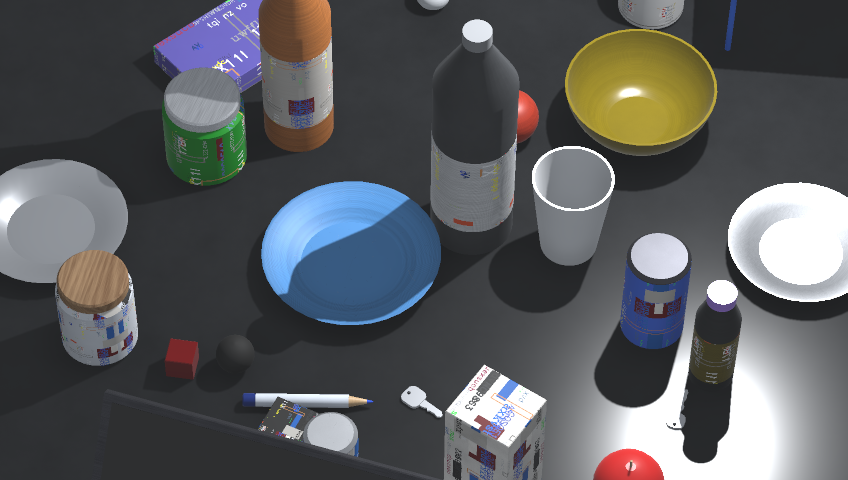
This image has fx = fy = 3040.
The object referred to as the jar @ column 96, row 308 is roughly 0.12 m long.
The bottle @ column 474, row 144 is roughly 0.09 m across.
To fit around the jar @ column 96, row 308, the fingers should spread 0.08 m.
